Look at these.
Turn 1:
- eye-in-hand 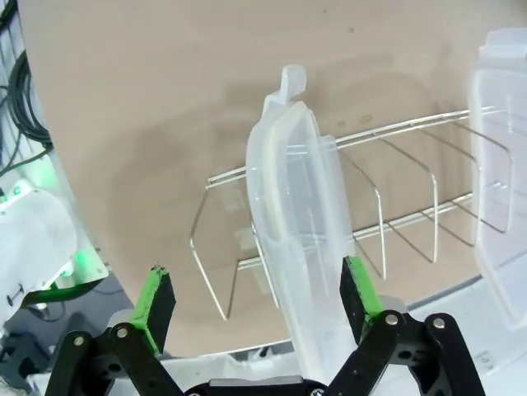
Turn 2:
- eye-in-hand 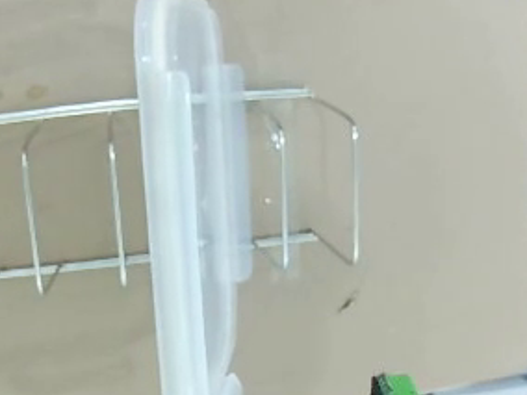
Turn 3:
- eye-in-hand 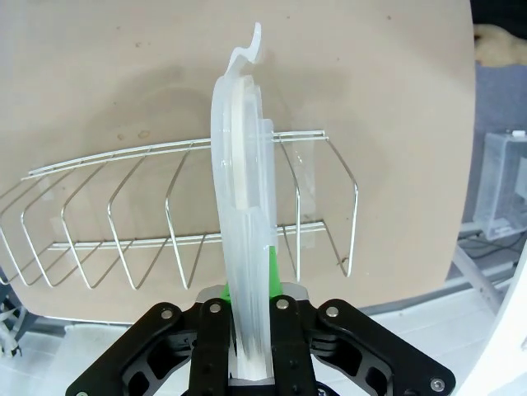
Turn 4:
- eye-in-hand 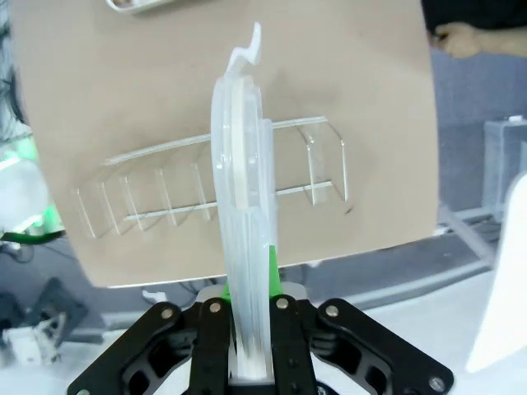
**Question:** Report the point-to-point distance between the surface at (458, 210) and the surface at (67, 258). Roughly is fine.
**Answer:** It's about 2.25 m.

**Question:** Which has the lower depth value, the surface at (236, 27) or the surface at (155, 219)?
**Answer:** the surface at (236, 27)

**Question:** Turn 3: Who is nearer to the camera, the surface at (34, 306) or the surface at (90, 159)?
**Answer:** The surface at (90, 159) is nearer the lens.

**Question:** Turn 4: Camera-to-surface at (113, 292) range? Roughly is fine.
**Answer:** The surface at (113, 292) sits about 1.57 m away.

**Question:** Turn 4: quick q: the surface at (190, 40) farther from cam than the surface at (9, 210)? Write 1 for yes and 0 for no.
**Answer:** 0

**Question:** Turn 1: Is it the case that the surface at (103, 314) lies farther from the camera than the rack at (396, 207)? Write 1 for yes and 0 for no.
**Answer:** 1

